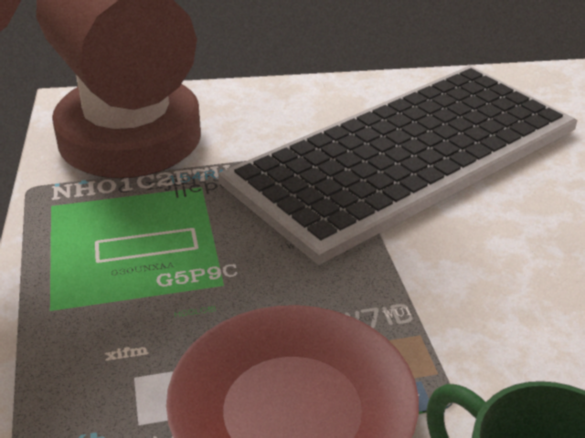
Work out how far the keyboard seen at [392, 161] is from the camera's viewpoint.
69.5 centimeters
Work out how far the surface at [21, 267] is from the camera's viewpoint.
61.6 centimeters
Work out how far the surface at [538, 210] is from the camera's viewpoint.
67.5 centimeters
Work out how far the surface at [366, 15] is from the camera's viewpoint.
241.7 centimeters
Work out how far the surface at [24, 4] is from the camera's viewpoint.
247.6 centimeters
Work out how far the surface at [430, 390] is from the camera's viewpoint.
52.6 centimeters
Which is closer to where the photo was taken from, the surface at [395, 216] or the surface at [532, 424]?
the surface at [532, 424]
How far apart, point to point, are the keyboard seen at [392, 161] and the surface at [395, 216]?
6.7 centimeters
